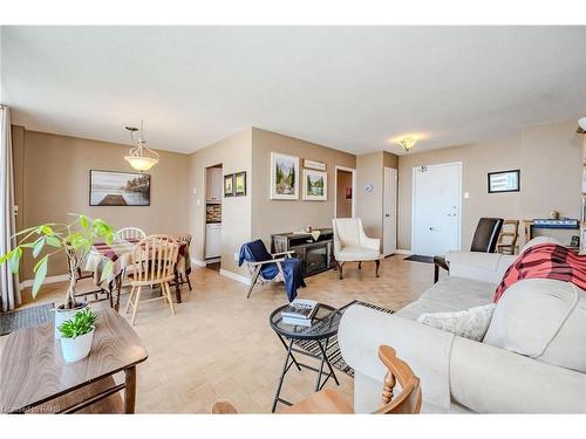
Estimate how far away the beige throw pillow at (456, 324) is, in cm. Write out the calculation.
Edges: (417, 320), (494, 309)
Actual size ≈ 32.6 cm
Size in pixels = √((494 - 417)² + (320 - 309)²) = 78 px
Focal length ≈ 260 px
Depth = focal length × actual size / size in pixels = 260 × 32.6 / 78 = 108.7 cm
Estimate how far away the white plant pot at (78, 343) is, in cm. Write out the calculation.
Edges: (60, 344), (94, 333)
Actual size ≈ 14.7 cm
Size in pixels = √((94 - 60)² + (344 - 333)²) = 36 px
Depth = focal length × actual size / size in pixels = 260 × 14.7 / 36 = 106.2 cm
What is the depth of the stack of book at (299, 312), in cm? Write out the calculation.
Edges: (281, 312), (315, 312)
Actual size ≈ 20.6 cm
Size in pixels = 315 - 281 = 34 px
Depth = focal length × actual size / size in pixels = 260 × 20.6 / 34 = 157.5 cm
